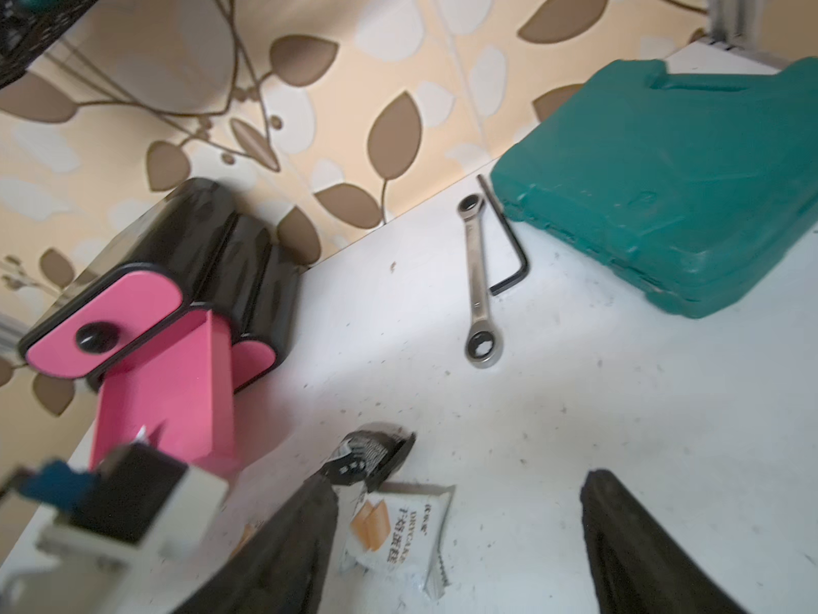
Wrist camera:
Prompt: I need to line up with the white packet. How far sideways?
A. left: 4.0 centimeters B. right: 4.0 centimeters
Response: A. left: 4.0 centimeters

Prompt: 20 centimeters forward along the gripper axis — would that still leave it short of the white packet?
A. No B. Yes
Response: A. No

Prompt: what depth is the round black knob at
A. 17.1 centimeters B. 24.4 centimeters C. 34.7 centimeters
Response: C. 34.7 centimeters

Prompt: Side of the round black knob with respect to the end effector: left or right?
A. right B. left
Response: B. left

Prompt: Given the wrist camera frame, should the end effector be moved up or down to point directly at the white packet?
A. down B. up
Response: A. down

